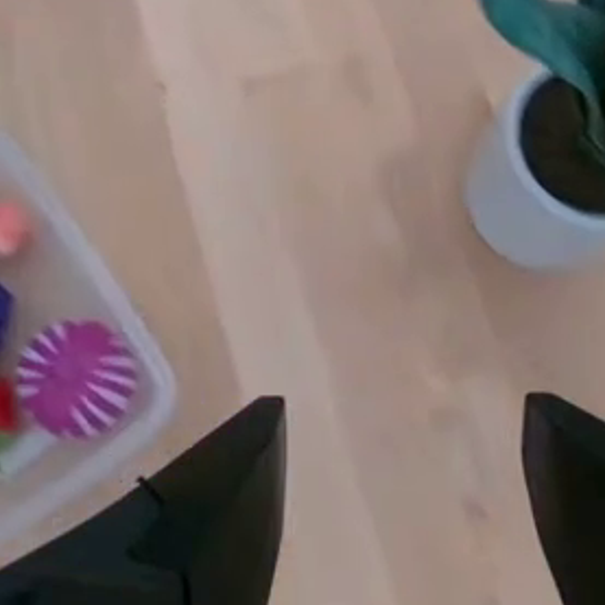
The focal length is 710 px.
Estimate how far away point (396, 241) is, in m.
0.396
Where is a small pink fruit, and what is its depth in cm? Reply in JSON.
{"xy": [5, 221], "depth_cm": 34.8}
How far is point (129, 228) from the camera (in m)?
0.381
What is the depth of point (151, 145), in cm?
39.3
